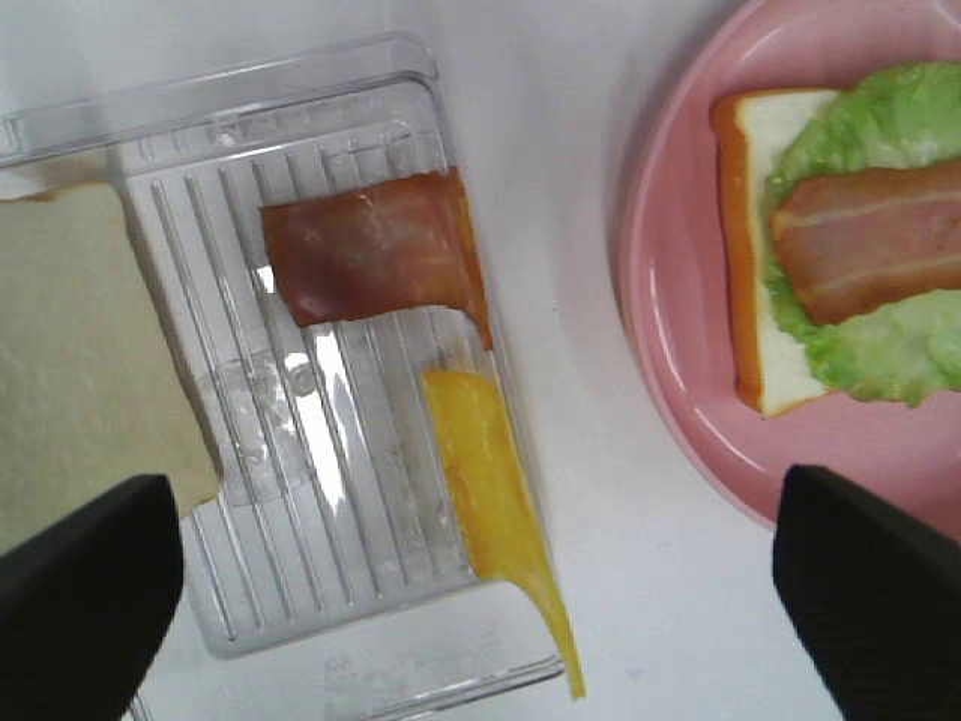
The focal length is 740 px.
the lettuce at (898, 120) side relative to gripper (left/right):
right
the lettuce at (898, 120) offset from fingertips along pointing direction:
14.7 cm
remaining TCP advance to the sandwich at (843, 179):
13.8 cm
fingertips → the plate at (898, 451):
23.3 cm
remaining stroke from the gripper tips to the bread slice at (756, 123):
14.7 cm
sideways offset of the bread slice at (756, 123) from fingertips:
9.2 cm to the right
